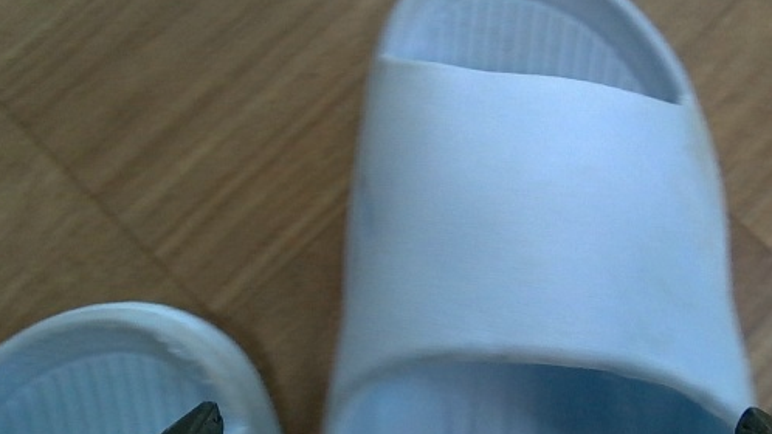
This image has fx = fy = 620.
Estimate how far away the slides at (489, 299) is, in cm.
12.6
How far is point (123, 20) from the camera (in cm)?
18.4
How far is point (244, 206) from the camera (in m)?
0.17
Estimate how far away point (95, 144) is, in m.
0.17
